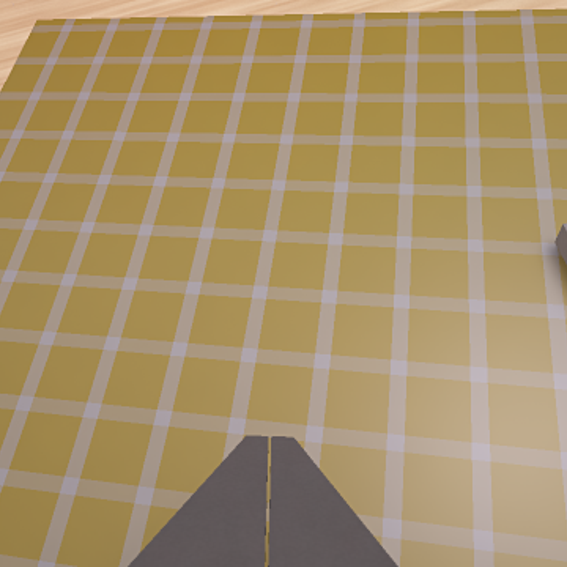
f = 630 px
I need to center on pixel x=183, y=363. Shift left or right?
left
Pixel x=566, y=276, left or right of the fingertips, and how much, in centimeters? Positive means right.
9.1
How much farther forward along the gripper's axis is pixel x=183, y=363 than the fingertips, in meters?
0.056
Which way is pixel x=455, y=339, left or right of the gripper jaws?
right
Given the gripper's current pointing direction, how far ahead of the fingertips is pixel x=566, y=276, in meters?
0.067
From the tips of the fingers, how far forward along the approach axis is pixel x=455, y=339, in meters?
0.054
